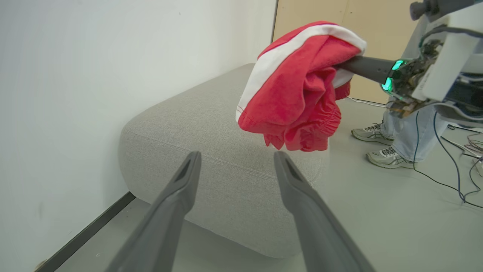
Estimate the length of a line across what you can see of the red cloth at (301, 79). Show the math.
Real span ≈ 14.4 cm
Opposite edges: (276, 147), (324, 21)
Apparent span = √((324 - 276)² + (147 - 21)²) = 135 px
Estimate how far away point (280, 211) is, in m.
0.363
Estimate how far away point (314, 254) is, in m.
0.062
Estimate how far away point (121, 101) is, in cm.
53.2
